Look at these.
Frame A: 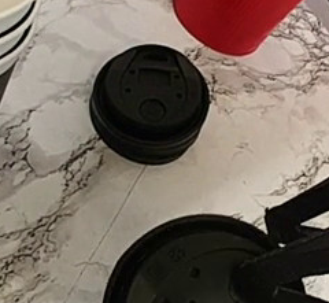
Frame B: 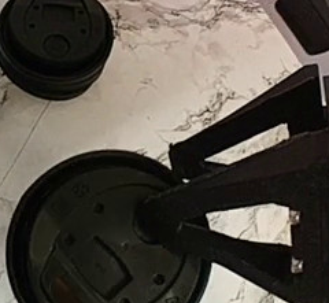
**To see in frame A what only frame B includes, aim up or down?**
down

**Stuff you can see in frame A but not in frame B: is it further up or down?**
up

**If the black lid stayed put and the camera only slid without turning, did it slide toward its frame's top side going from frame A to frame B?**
no

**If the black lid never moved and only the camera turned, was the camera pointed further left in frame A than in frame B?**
yes

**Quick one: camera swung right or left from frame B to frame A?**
left

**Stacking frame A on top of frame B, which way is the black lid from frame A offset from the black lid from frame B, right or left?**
right

